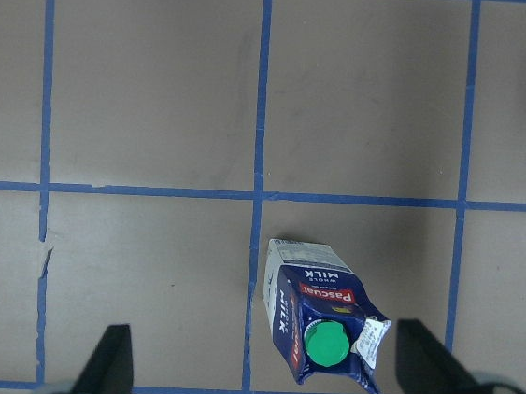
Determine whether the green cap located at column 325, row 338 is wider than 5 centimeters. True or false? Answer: False.
